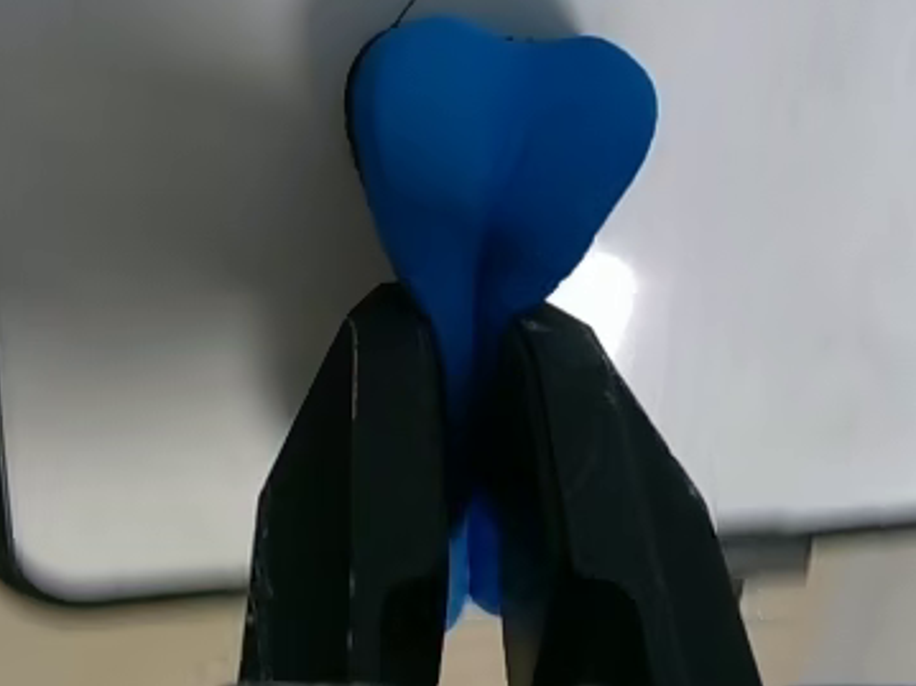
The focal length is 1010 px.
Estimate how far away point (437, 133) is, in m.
0.110
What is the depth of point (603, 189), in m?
0.113
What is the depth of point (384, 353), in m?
0.103
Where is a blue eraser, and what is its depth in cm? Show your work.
Location: (501, 167)
Edges: (352, 143), (567, 271)
Apparent size = √((567 - 352)² + (271 - 143)²) = 250 px
Physical size ≈ 2.8 cm
Distance = focal length × physical size / apparent size = 1010 × 2.8 / 250 = 11.3 cm
